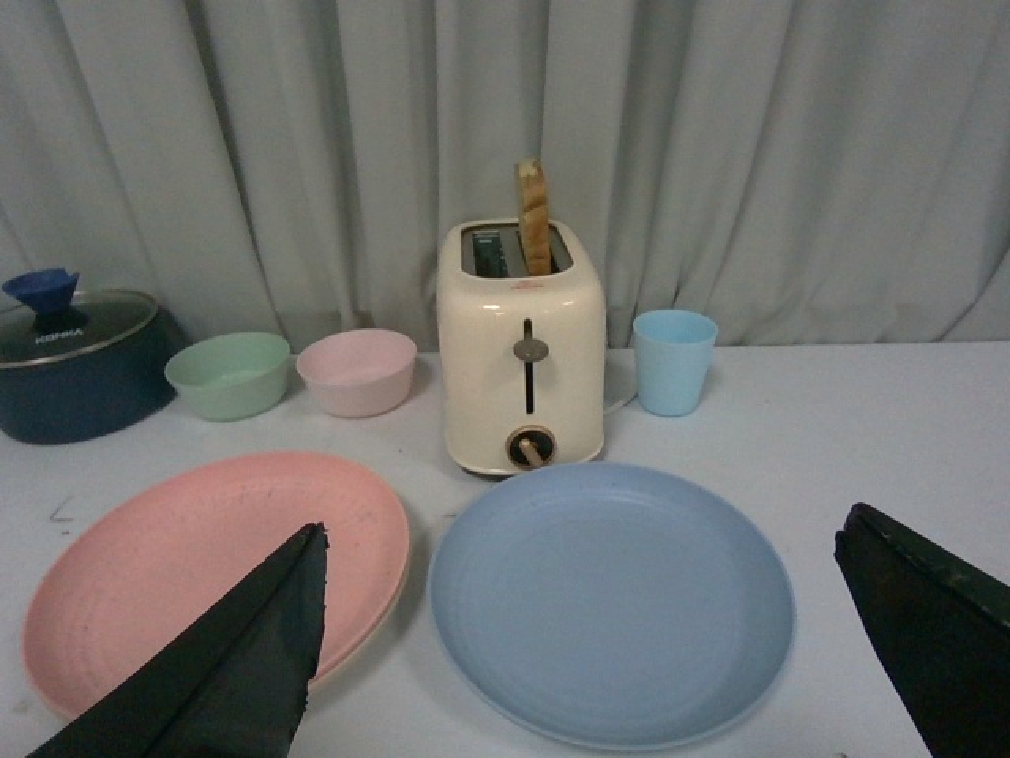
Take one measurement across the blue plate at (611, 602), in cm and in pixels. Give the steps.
Actual size ~ 21.8 cm
Edges: (452, 526), (770, 685)
Apparent size = sqrt((770 - 452)**2 + (685 - 526)**2) = 356 px
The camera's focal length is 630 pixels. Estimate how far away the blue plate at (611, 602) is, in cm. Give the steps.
Distance from the camera = focal length * actual size / apparent size = 630 * 21.8 / 356 = 38.6 cm
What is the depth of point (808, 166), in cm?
60.5
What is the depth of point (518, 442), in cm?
49.2
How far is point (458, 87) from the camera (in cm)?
55.4
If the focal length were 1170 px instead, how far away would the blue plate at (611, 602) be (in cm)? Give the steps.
Distance from the camera = focal length * actual size / apparent size = 1170 * 21.8 / 356 = 71.6 cm
